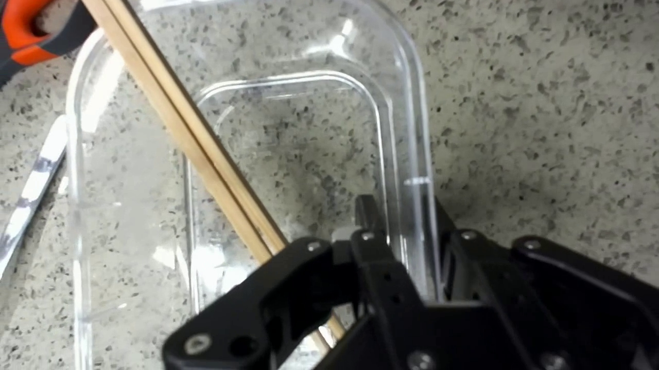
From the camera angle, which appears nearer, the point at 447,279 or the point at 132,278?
the point at 447,279

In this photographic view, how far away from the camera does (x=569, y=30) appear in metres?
0.17

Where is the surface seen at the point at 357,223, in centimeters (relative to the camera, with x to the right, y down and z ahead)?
(1.2, 1.7, 17.0)

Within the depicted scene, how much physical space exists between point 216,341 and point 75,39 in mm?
192

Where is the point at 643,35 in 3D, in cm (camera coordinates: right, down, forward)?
(14.0, -6.8, 17.0)

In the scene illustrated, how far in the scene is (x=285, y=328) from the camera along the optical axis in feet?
0.34

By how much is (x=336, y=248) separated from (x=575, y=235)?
0.380ft

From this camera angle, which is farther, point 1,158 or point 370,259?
point 1,158

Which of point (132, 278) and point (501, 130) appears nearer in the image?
point (501, 130)

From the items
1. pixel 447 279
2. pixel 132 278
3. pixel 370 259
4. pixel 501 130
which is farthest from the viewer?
pixel 132 278

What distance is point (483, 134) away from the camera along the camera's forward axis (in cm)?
17.7

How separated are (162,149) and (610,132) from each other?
0.705ft

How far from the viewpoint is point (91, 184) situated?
0.20m

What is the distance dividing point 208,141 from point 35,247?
5.86 inches

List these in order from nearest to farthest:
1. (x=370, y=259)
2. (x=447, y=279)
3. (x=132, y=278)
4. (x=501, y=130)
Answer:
(x=370, y=259)
(x=447, y=279)
(x=501, y=130)
(x=132, y=278)

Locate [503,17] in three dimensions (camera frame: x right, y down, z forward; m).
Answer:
(0.081, -0.079, 0.178)

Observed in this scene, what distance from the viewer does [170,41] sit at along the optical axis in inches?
7.75

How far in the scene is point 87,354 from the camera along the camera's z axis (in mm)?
196

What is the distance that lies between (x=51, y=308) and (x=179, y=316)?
0.234 feet

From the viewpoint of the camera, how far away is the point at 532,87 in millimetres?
175

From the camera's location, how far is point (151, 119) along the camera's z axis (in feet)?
0.65

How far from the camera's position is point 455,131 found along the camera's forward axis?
0.586 feet
